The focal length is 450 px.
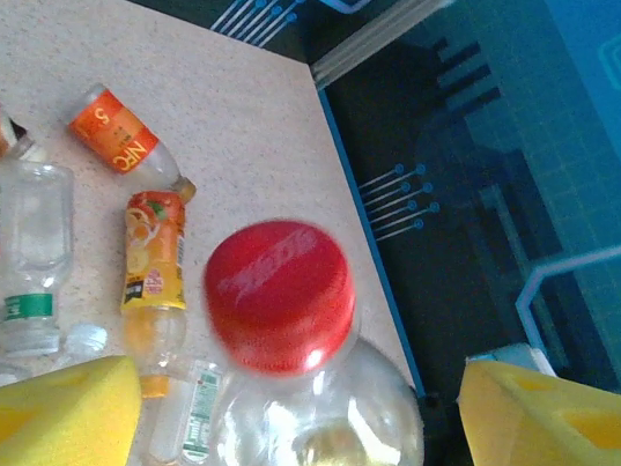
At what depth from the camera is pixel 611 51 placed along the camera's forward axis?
63.2 cm

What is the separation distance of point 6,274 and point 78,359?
9.3 centimetres

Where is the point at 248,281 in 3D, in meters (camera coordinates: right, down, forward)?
(-0.012, 0.009, 0.085)

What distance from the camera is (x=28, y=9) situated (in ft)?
1.580

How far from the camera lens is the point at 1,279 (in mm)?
357

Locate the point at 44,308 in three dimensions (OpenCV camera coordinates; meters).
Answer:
(-0.218, 0.062, 0.360)

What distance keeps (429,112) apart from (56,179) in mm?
628

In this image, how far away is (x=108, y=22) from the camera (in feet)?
1.838

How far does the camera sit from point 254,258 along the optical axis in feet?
0.289

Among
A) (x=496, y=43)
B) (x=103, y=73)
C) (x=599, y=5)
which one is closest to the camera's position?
(x=103, y=73)

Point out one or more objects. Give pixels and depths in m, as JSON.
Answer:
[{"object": "red-capped bottle", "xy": [279, 293], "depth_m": 0.084}]

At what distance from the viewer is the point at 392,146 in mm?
856

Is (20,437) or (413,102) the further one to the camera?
(413,102)

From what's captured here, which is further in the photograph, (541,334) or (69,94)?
(541,334)

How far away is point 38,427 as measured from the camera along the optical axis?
0.206 feet

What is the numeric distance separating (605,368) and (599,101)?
382mm

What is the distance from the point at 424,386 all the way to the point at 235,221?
48.7 centimetres

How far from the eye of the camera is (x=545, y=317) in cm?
70.9
